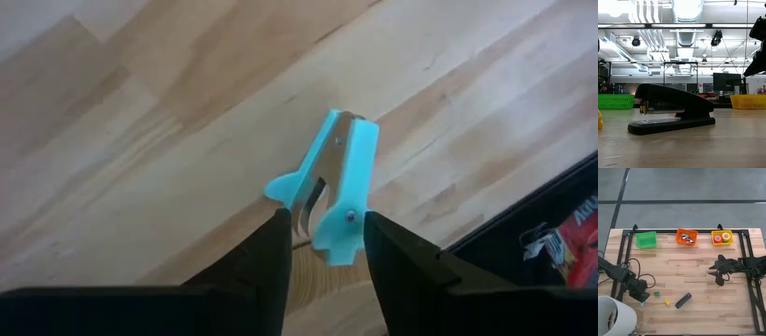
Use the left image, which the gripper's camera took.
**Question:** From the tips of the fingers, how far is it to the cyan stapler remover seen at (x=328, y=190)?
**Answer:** 1.2 centimetres

